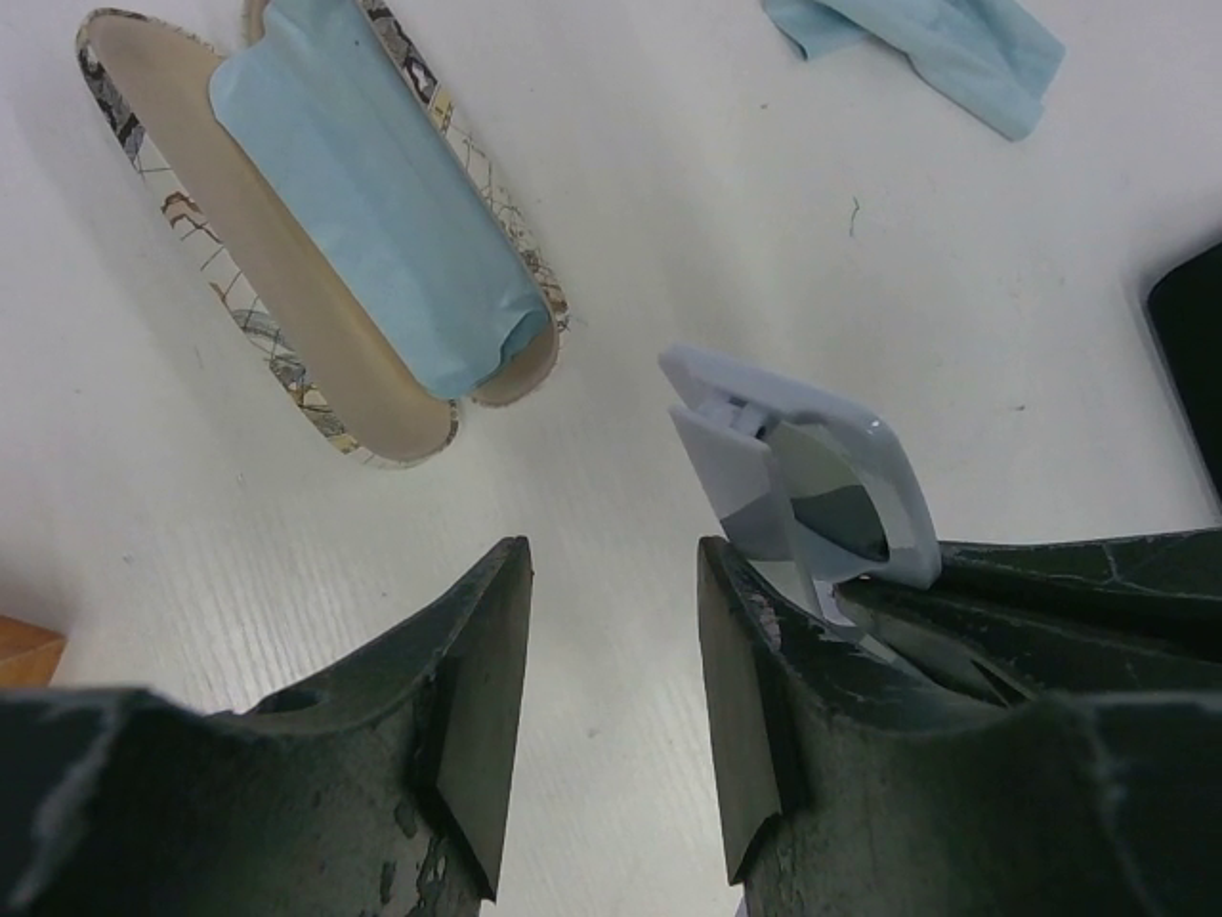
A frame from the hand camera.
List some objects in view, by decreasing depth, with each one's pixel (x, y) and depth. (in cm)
light blue cloth: [991, 58]; 32.5 cm
light blue cloth: [317, 104]; 25.1 cm

